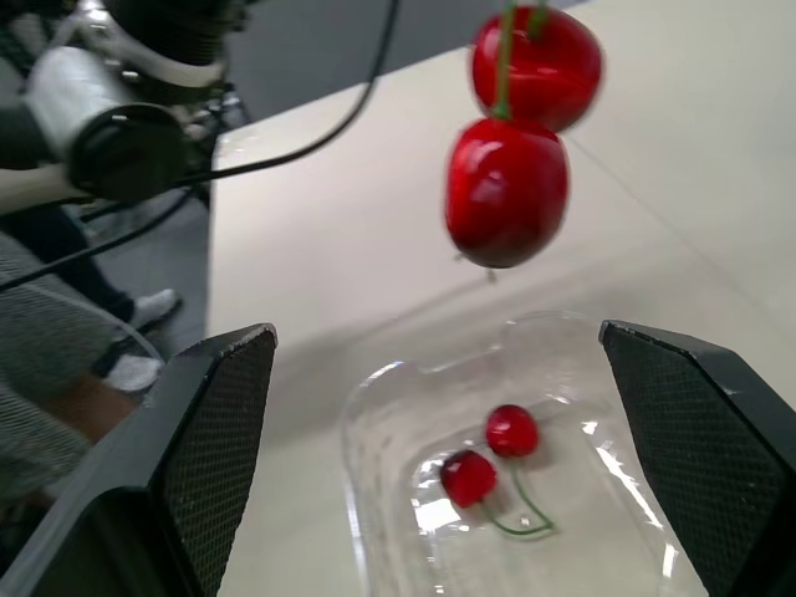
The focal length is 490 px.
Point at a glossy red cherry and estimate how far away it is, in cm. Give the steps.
Location: (468, 475)
Edge pixels: (448, 458), (484, 495)
Size in the image = √((484 − 448)² + (495 − 458)²) = 52 px
True size ≈ 2.7 cm
Depth = focal length × true size ÷ size in the image = 490 × 2.7 ÷ 52 = 25.4 cm
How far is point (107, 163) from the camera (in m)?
0.249
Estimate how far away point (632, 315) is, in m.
0.320
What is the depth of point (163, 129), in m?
0.256
